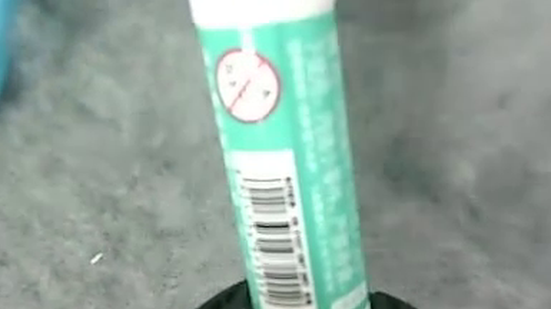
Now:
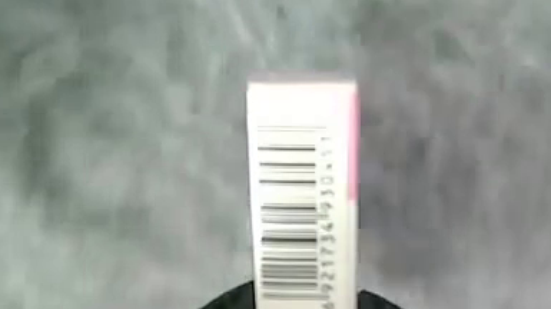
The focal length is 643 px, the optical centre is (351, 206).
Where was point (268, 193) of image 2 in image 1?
moved
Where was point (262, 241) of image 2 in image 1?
moved
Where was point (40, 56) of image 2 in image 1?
out of view
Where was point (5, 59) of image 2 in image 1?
out of view
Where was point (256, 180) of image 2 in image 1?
moved
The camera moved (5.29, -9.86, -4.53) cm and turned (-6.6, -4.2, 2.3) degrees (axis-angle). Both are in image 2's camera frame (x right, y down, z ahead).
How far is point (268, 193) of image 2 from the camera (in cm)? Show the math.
In image 1: it moved, so can't triangulate
Estimated depth ≈ 10.6 cm
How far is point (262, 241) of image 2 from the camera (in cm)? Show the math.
In image 1: it moved, so can't triangulate
Estimated depth ≈ 10.9 cm
